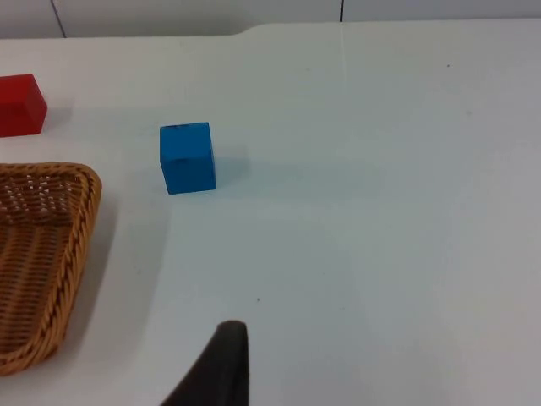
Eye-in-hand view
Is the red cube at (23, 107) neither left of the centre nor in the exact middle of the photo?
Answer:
no
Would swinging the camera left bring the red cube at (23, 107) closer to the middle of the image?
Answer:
yes
